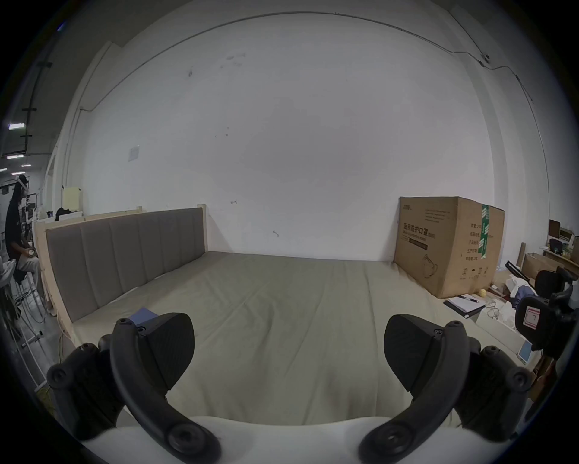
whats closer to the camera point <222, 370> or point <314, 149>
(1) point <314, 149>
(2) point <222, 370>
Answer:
2
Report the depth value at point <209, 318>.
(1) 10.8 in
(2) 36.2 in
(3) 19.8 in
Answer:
3
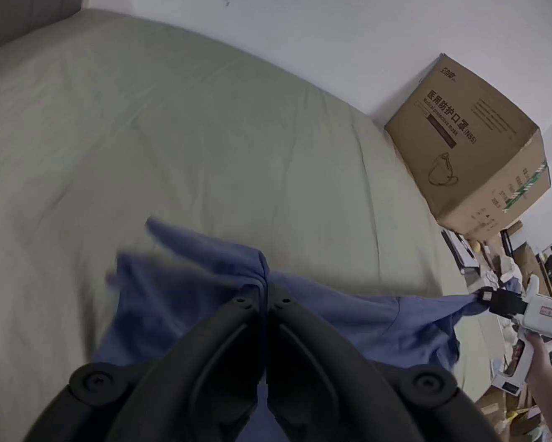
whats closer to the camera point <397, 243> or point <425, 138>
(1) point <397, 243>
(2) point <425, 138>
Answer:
1
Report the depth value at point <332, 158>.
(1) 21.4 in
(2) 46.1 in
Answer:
1
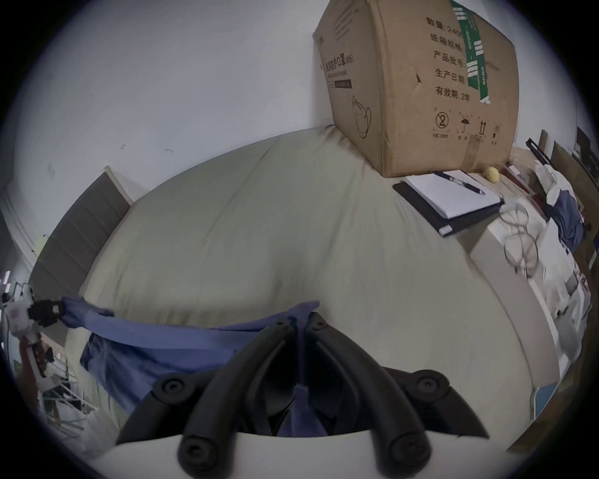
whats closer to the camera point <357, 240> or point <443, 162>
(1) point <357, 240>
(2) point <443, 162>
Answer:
1
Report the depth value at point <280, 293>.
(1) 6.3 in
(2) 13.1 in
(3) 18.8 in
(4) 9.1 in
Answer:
4
